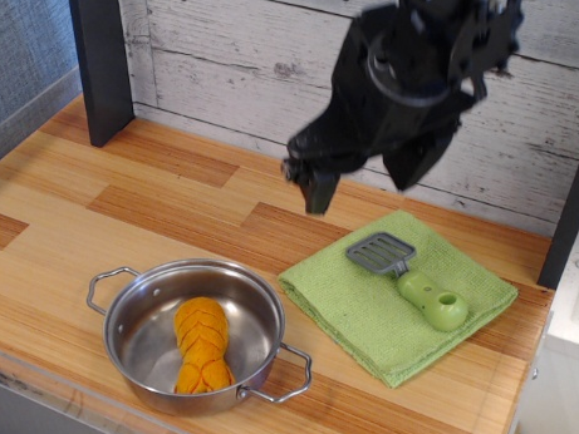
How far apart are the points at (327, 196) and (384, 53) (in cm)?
8.7
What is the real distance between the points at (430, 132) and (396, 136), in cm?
3.7
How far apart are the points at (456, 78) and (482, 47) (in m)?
0.018
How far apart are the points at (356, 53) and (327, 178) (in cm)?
6.2
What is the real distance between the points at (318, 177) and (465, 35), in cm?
11.2
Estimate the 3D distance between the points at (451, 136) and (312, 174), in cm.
8.0
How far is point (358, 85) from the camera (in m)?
0.363
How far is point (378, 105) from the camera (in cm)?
35.1
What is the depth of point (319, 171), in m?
0.380
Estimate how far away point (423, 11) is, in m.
0.306
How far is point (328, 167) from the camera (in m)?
0.382
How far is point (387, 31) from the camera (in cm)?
32.8
